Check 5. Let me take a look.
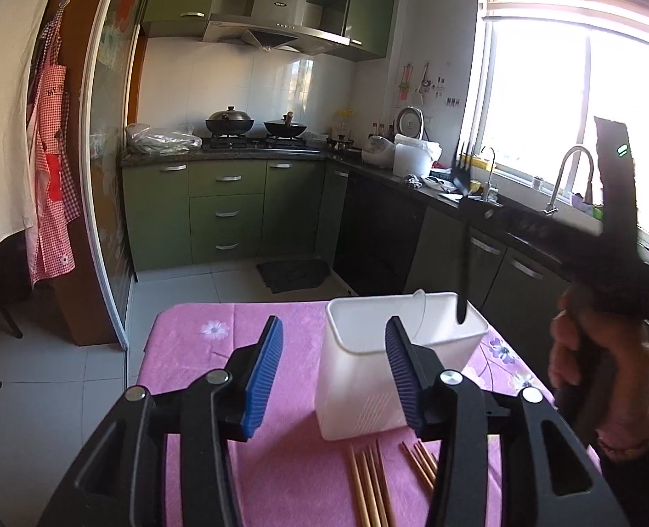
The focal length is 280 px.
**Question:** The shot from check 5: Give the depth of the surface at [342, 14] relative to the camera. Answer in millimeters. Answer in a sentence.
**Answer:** The depth is 1426 millimetres.

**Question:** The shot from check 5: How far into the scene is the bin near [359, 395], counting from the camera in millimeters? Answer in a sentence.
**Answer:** It's 218 millimetres away.

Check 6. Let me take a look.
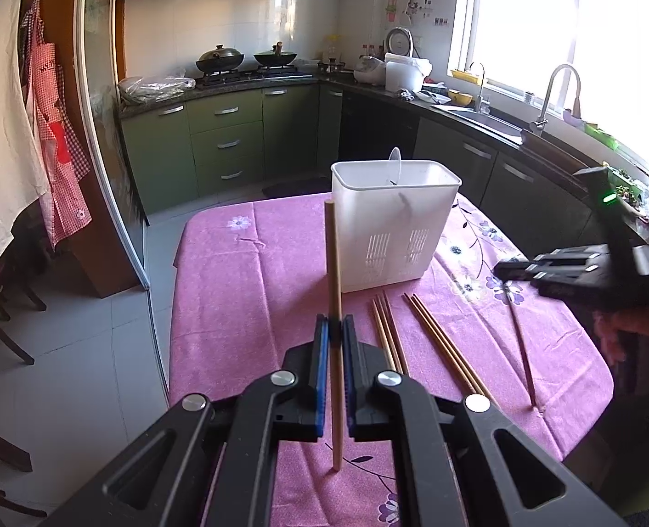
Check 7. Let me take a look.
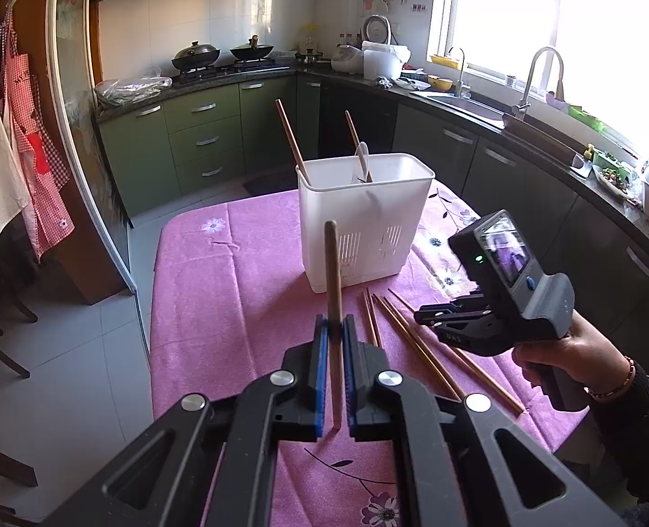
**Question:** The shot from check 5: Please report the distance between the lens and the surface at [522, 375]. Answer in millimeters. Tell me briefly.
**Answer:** Estimated at 359 millimetres.

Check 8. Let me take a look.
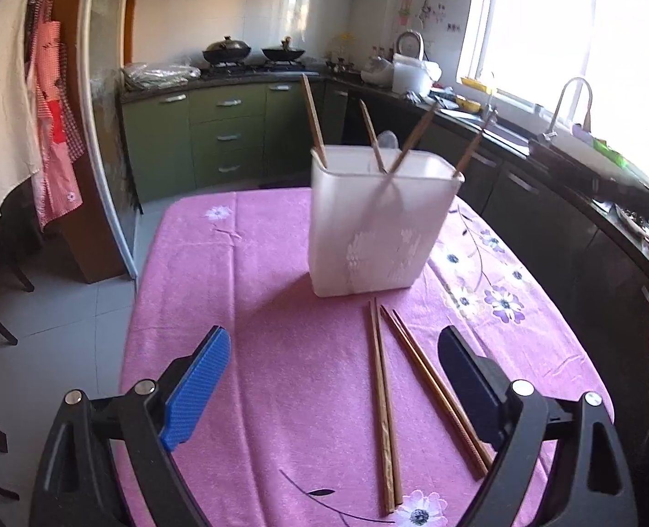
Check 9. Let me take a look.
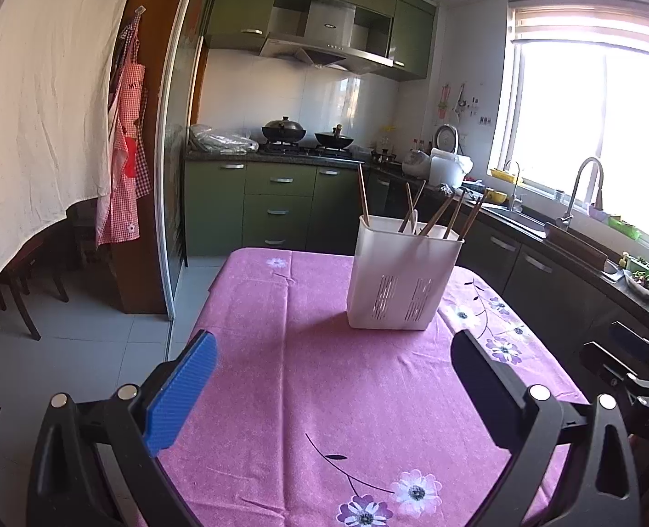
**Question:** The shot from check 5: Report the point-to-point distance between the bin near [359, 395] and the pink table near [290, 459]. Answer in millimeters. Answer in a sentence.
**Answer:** The distance is about 116 millimetres.

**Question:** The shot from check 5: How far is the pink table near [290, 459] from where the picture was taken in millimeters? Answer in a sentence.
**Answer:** I'd say 241 millimetres.

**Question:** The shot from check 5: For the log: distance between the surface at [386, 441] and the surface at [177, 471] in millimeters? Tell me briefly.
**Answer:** ~230 millimetres

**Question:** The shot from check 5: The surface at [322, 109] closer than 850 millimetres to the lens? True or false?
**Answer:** false

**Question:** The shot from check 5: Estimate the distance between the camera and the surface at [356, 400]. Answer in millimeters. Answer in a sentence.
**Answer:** It's roughly 222 millimetres from the lens.

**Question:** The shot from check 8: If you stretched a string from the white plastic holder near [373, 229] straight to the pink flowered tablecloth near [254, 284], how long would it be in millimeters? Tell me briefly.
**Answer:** Roughly 158 millimetres in a straight line.

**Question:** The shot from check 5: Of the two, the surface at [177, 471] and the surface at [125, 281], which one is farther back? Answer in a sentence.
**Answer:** The surface at [125, 281] is further.

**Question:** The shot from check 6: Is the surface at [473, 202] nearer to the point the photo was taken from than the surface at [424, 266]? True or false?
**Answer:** false

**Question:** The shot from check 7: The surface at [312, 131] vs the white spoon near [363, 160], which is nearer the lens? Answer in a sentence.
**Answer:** The closer one is the white spoon near [363, 160].

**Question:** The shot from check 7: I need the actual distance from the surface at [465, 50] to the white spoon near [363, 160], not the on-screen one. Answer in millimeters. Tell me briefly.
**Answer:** About 1656 millimetres.

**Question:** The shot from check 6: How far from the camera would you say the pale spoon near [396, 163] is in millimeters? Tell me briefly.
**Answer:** Depth: 315 millimetres.

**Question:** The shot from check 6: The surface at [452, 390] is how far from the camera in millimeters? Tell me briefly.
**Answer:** 270 millimetres, roughly.

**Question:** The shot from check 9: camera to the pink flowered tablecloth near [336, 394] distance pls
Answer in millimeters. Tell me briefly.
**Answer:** About 300 millimetres from the camera.

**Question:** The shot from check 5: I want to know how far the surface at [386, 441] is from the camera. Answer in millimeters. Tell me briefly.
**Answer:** 270 millimetres from the camera.

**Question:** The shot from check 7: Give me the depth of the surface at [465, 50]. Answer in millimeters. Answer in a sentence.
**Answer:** It's 1171 millimetres away.

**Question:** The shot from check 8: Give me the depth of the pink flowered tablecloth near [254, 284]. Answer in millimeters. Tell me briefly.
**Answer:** 331 millimetres or so.

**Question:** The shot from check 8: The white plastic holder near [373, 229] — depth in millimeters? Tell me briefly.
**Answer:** Around 265 millimetres.

